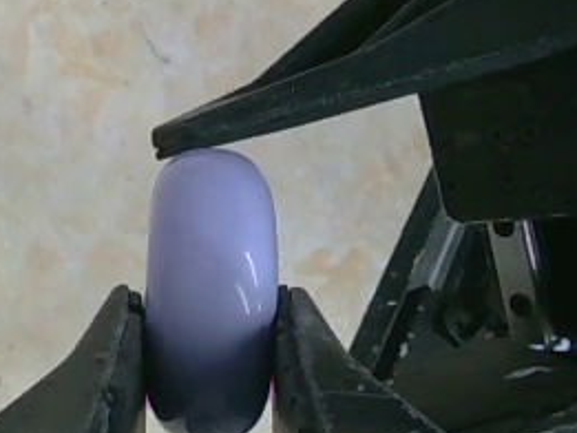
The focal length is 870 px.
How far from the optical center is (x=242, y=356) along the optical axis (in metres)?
0.126

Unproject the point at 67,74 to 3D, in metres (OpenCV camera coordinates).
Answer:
(-0.107, -0.069, 0.409)

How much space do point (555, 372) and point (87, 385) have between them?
0.112m

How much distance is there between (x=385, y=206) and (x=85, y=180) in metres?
0.204

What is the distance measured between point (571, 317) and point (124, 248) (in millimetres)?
242

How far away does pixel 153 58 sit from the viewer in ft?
1.463

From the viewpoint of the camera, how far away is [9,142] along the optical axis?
1.245 ft

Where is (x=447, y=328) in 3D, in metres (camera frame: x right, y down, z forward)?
(0.094, 0.067, 0.529)

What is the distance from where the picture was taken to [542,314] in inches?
8.23

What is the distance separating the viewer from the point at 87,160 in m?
0.404

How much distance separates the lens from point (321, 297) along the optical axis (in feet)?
1.574

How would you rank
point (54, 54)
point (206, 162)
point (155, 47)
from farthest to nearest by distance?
point (155, 47) > point (54, 54) > point (206, 162)

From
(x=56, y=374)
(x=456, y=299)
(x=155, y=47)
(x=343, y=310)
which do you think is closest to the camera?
(x=56, y=374)

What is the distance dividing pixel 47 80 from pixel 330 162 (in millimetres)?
181

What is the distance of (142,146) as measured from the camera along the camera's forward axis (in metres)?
0.426

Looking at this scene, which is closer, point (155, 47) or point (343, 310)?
point (155, 47)

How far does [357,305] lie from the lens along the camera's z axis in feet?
1.628

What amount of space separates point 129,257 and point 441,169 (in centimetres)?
22.8

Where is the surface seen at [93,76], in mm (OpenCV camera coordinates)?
(-96, -69, 419)

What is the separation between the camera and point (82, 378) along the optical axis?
0.332 ft

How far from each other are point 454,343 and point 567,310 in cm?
32.4

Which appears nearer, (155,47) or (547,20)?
(547,20)

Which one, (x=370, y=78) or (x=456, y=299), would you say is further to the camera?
(x=456, y=299)
